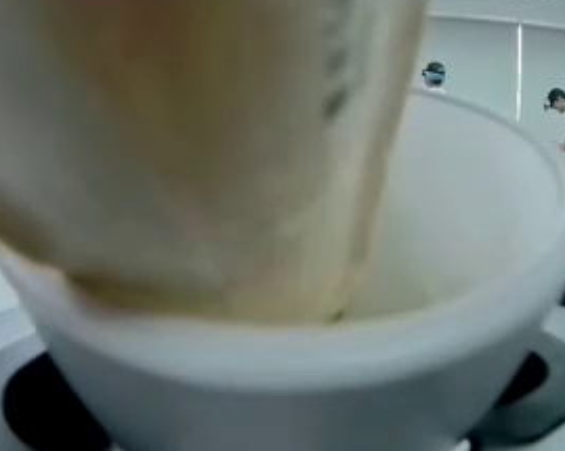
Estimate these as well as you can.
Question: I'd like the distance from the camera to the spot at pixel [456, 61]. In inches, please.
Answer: Approximately 123.0 inches.

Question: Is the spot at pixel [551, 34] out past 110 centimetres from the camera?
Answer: yes

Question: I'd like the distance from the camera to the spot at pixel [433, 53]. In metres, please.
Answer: The depth is 3.155 metres.

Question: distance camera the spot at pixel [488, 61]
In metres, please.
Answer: 3.033 metres or so.

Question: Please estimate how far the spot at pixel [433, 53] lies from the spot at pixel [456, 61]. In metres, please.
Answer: Looks like 0.303 metres.

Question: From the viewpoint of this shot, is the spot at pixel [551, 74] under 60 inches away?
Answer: no

